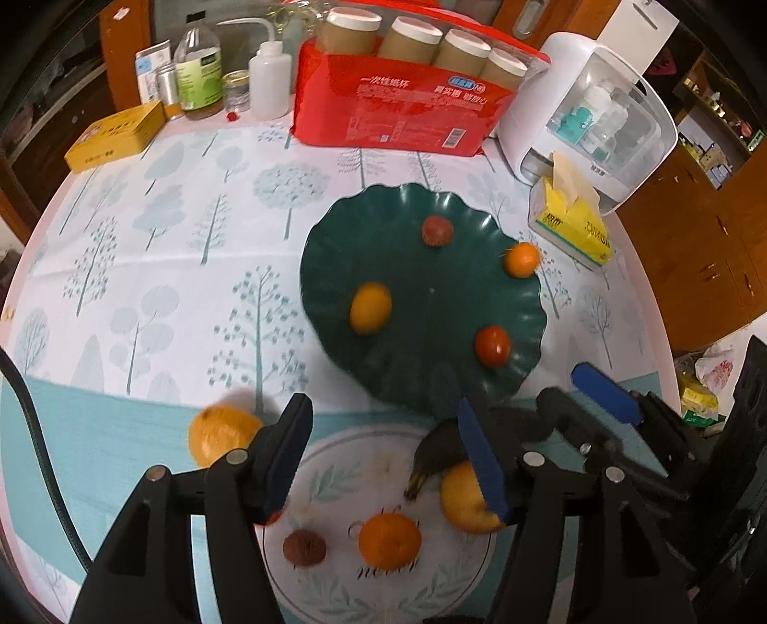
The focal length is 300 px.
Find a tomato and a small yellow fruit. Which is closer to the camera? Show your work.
Tomato: at (491, 343), depth ~ 24.0 cm
Small yellow fruit: at (371, 304), depth ~ 21.8 cm
Comparison: 21.8 < 24.0
Closer: small yellow fruit
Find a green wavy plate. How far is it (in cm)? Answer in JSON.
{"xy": [456, 289], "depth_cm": 28.1}
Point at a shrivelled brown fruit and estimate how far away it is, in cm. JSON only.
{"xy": [305, 549], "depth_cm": 15.2}
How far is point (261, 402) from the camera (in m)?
0.209
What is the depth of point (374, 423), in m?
0.223
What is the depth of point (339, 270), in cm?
25.6
